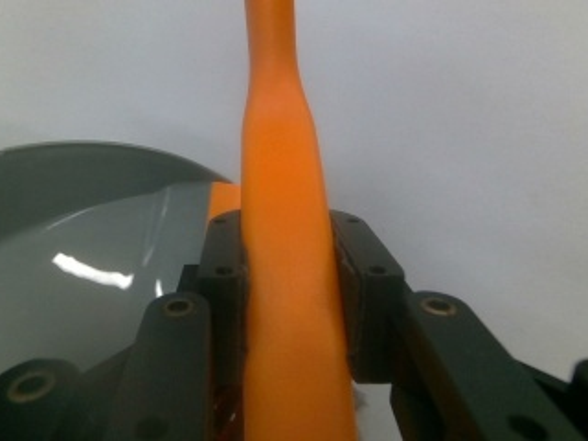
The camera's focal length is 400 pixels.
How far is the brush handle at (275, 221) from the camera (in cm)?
9.5
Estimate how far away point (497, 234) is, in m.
0.169
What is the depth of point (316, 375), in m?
0.074
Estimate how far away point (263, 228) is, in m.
0.094
